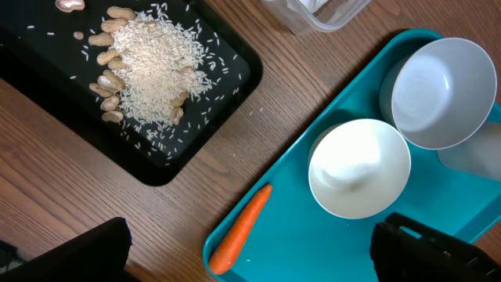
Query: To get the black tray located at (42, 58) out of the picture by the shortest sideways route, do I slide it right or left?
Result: Left
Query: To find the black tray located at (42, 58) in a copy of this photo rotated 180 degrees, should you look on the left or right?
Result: Right
